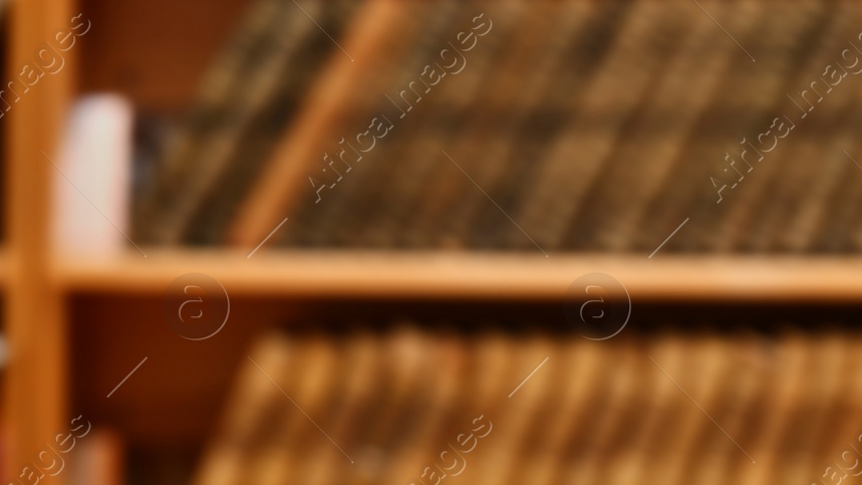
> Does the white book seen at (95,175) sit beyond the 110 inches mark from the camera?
Nope
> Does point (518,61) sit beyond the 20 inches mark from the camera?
Yep
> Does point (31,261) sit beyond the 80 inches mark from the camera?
Nope
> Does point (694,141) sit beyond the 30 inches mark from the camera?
Yep
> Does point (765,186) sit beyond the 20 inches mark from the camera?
Yep
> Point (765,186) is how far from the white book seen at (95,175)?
485 millimeters
